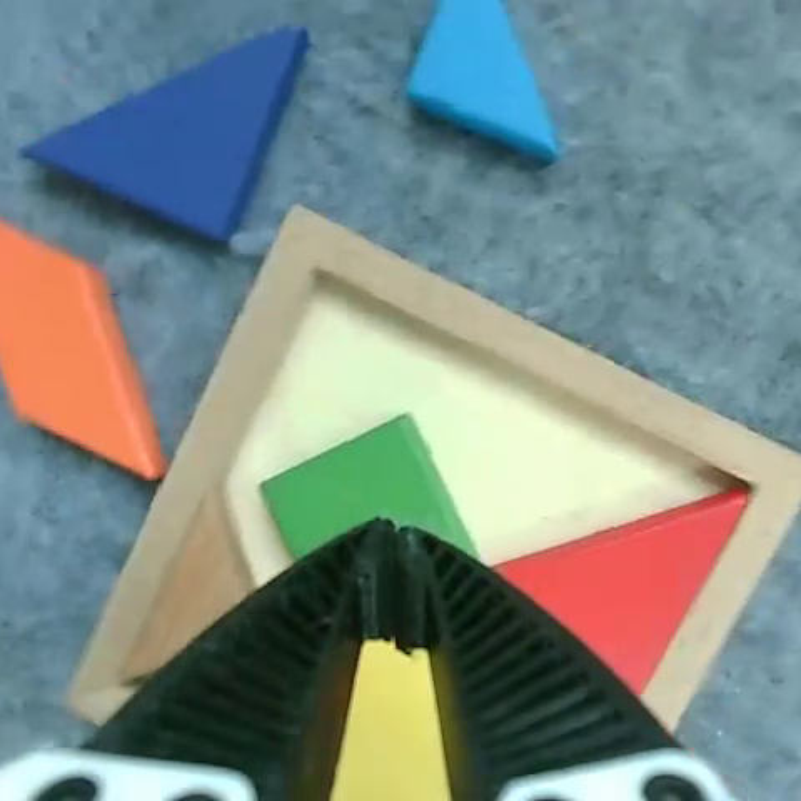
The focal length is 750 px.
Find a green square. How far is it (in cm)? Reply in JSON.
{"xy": [352, 476], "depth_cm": 15.6}
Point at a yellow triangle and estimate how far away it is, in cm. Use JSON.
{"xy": [384, 720], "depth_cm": 16.0}
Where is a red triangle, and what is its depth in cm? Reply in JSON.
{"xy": [638, 576], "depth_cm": 15.4}
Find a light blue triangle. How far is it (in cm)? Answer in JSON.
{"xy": [478, 74], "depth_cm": 14.9}
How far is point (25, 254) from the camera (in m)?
0.158
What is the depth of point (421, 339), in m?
0.160
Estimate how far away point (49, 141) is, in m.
0.156
